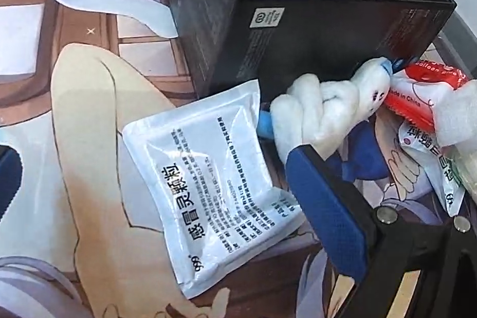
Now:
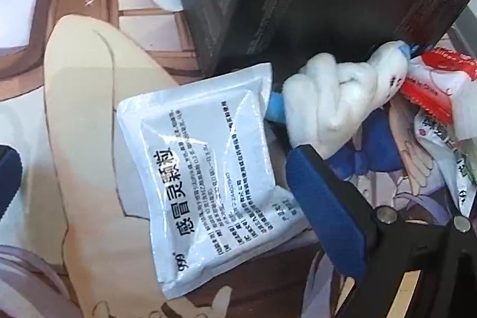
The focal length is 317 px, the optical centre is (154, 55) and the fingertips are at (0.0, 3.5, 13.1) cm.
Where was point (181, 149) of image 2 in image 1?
[185, 163]
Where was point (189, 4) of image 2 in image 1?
[183, 31]
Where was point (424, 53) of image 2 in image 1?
[408, 66]
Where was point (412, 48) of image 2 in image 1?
[395, 63]
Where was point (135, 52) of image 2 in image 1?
[135, 78]
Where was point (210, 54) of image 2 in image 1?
[204, 78]
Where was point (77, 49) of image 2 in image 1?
[81, 74]
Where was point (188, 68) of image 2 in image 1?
[184, 91]
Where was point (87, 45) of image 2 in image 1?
[90, 71]
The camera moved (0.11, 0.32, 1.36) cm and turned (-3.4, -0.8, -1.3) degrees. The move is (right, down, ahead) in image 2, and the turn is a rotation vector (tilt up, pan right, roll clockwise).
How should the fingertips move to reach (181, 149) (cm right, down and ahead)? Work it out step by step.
In image 1: (185, 163)
Lens distortion: small
With the camera's turn undone = (185, 163) rotated by (3.4, 0.8, 1.3) degrees = (187, 143)
Parallax in x = 187 - 181 = 6 px, too small to triangulate
Depth by eye ~ 11.9 cm
Right of the camera ~ 1.0 cm
Down from the camera ~ 3.7 cm
From the fingertips = (right, down, depth) - fingertips = (1.0, 3.7, 11.9) - (0.0, 3.5, 13.1) = (1.0, 0.2, -1.2) cm
Between the fingers? yes
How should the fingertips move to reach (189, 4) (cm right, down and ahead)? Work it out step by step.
In image 1: (183, 31)
Lens distortion: small
With the camera's turn undone = (183, 31) rotated by (3.4, 0.8, 1.3) degrees = (188, 13)
Parallax in y = 13 - 4 = 9 px, too small to triangulate
Depth by eye ~ 16.4 cm
Right of the camera = (x - centre x) * depth / focal length = (189 - 154) * 16.4 / 317 = 1.8 cm
Down from the camera = (y - centre y) * depth / focal length = (4 - 55) * 16.4 / 317 = -2.6 cm
From the fingertips = (right, down, depth) - fingertips = (1.8, -2.6, 16.4) - (0.0, 3.5, 13.1) = (1.8, -6.1, 3.3) cm
Between the fingers? no
